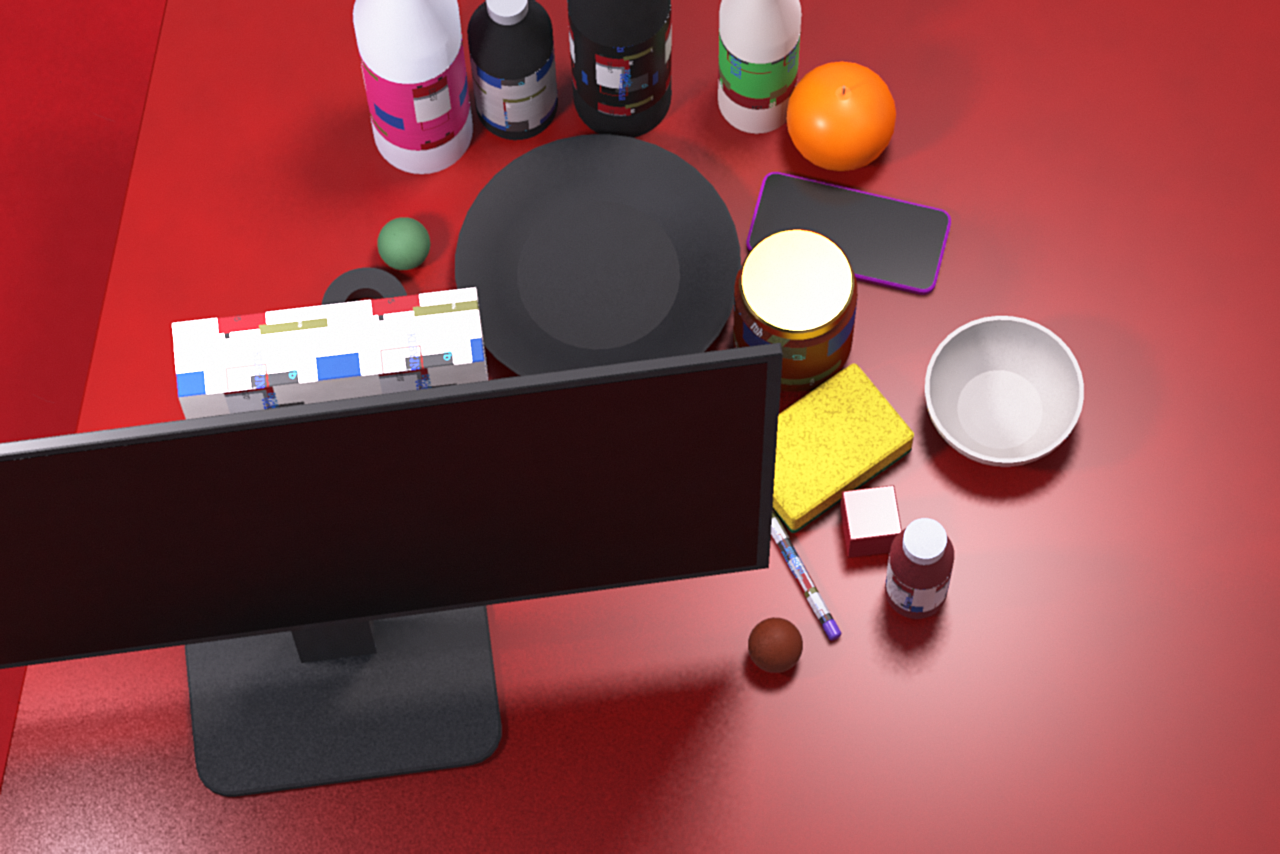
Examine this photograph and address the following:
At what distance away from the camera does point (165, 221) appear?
2.755 meters

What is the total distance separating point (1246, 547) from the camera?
104.22 inches

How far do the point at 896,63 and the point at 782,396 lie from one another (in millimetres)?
292

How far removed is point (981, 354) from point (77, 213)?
125.7 cm

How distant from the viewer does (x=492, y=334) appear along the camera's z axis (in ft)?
8.841

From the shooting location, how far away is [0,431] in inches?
139.58

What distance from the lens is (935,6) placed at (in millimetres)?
2816

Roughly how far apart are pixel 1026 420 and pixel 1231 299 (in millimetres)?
186

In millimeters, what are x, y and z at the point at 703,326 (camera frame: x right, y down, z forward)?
(47, -75, 2697)

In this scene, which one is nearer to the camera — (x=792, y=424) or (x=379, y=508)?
(x=379, y=508)

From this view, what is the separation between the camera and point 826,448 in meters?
2.646

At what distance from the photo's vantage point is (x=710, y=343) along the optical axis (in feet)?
8.810

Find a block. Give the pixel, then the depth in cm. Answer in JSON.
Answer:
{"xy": [870, 520], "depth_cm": 261.8}

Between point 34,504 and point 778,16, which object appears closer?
point 34,504

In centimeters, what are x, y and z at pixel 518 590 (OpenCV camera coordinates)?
(-8.4, 11.3, 250.0)

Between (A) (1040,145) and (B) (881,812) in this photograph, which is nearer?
(B) (881,812)

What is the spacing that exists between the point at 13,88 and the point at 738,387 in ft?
5.450

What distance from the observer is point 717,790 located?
8.476 feet
